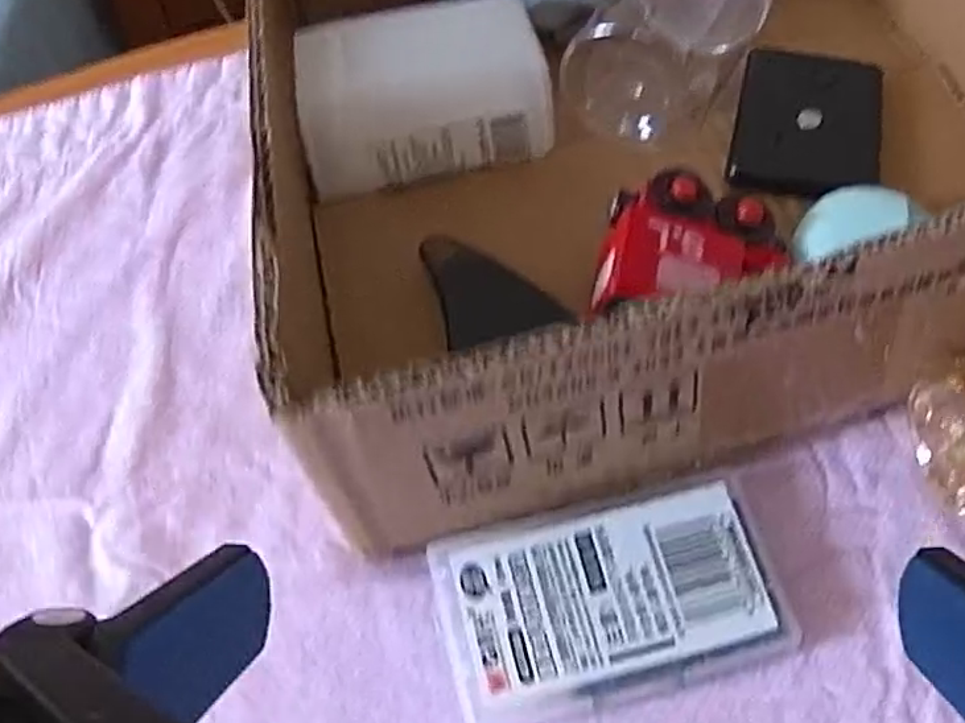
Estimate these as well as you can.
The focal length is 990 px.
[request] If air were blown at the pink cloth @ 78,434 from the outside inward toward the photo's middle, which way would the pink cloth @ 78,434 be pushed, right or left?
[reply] right
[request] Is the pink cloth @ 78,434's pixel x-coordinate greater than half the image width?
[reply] no
